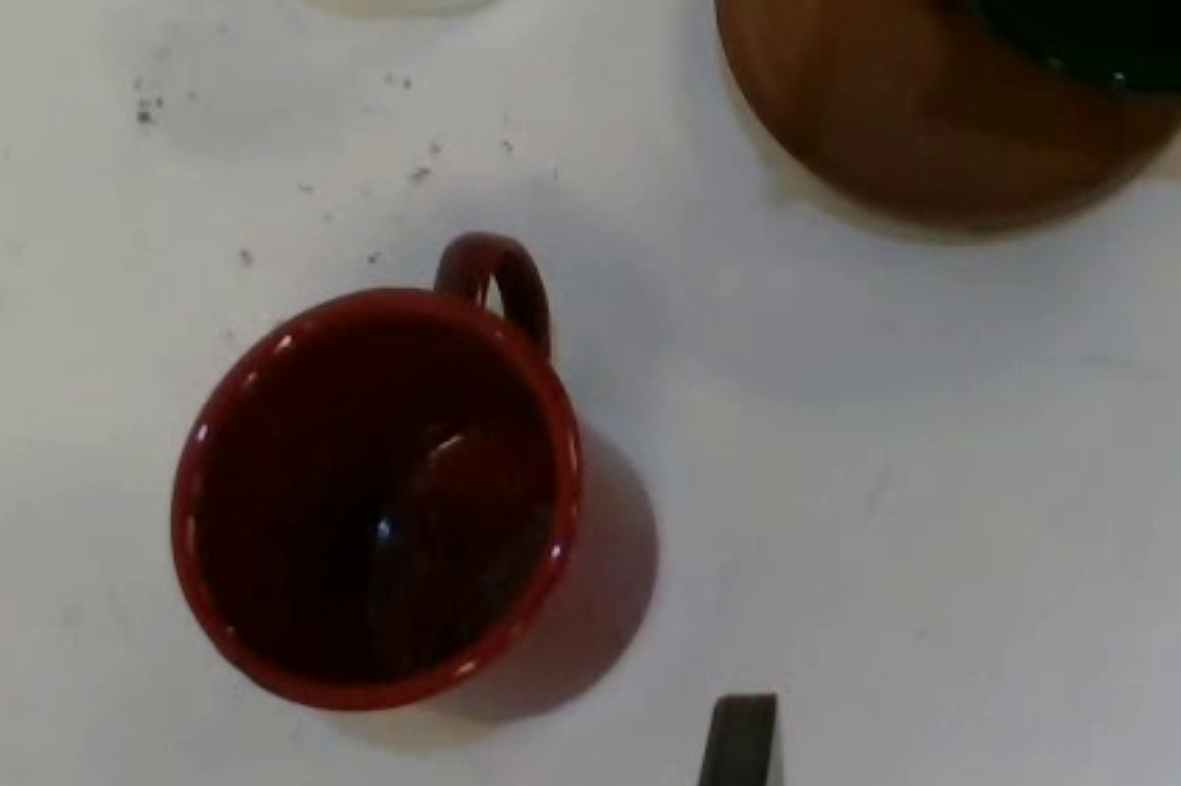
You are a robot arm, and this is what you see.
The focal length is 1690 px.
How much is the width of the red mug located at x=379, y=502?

10.4 centimeters

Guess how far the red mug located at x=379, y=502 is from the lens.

48.0 centimeters

